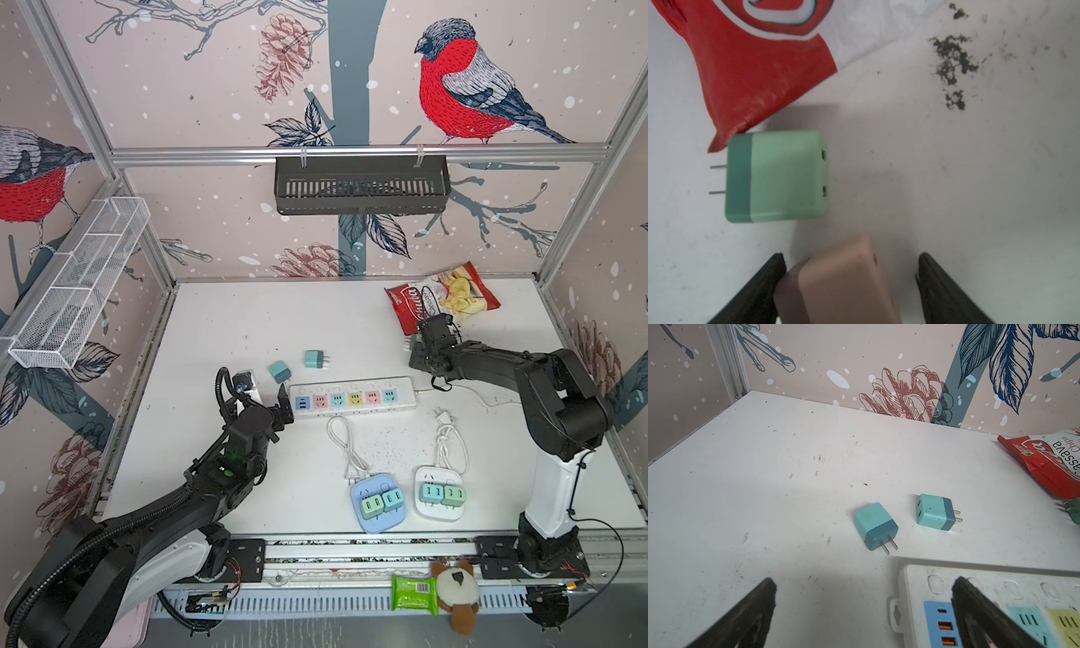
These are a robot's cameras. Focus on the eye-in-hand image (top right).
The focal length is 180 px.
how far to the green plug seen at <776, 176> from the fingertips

Close to 5.5 cm.

